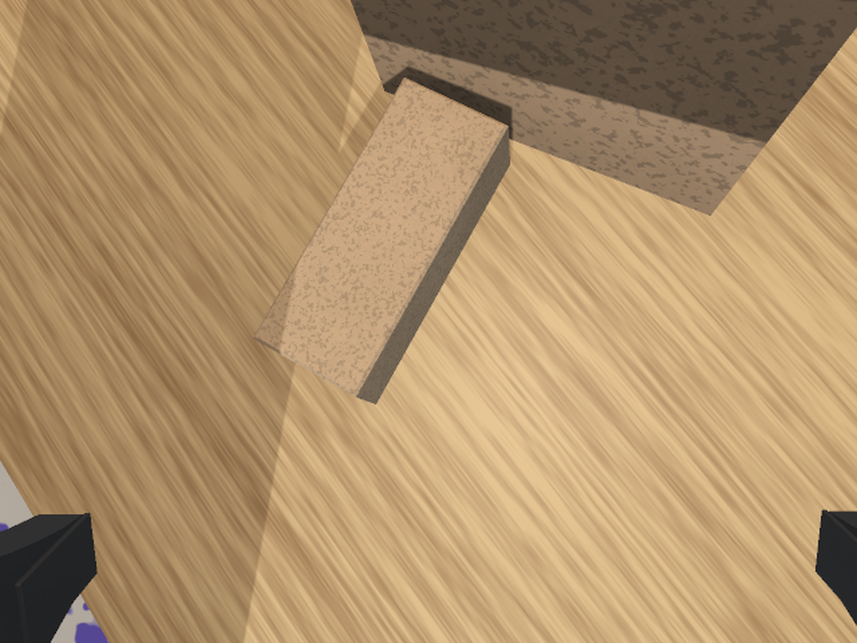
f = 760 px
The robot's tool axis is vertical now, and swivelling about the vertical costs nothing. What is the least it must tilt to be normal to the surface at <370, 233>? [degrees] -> 0
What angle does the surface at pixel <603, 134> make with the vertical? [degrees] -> 0
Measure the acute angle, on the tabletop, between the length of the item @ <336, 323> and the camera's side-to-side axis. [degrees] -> 61
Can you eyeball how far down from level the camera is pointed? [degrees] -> 78
